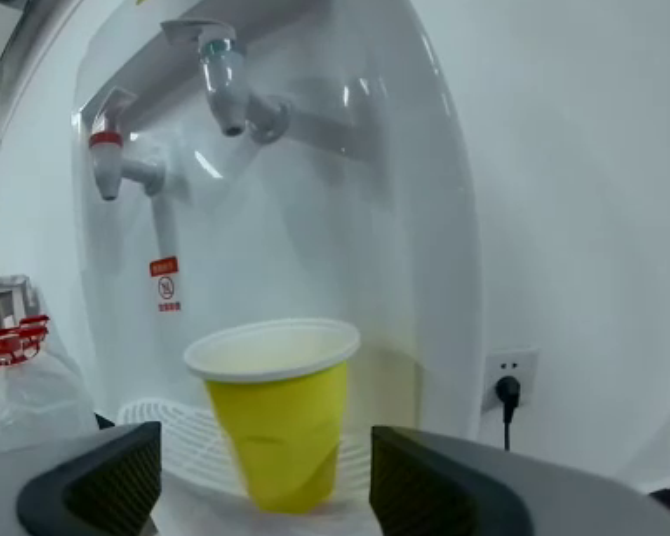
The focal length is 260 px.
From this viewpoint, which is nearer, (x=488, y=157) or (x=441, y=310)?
(x=441, y=310)

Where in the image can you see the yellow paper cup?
(279, 413)

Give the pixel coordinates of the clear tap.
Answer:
(225, 82)

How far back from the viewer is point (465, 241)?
0.094m

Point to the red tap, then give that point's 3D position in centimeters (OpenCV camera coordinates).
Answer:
(107,148), at (-14.3, -8.5, 12.5)

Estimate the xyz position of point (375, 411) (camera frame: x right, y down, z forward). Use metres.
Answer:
(0.024, 0.076, 0.132)

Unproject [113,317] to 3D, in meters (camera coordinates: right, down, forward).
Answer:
(-0.190, 0.042, 0.174)

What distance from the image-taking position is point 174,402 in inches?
6.77

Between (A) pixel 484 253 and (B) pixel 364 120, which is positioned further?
(A) pixel 484 253

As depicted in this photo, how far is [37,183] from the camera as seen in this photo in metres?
0.675

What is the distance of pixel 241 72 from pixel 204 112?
2.88 inches

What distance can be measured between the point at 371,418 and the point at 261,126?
17.6 centimetres

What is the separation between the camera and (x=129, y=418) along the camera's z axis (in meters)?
0.154

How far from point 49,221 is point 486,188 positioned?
1.329m

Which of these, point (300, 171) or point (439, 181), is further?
point (300, 171)

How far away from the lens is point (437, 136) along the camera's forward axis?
0.316 ft

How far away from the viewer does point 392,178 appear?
0.114 meters

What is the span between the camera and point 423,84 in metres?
0.096

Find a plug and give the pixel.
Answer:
(507,392)

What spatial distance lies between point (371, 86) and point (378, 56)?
0.045 ft

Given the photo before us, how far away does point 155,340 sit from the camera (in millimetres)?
177
